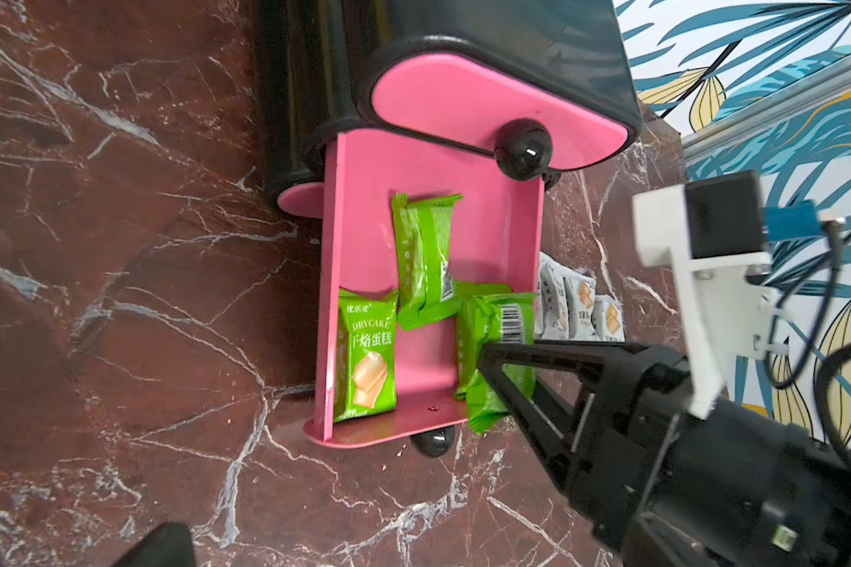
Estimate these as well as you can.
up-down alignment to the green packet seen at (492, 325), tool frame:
0.073 m down
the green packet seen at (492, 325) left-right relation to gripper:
right
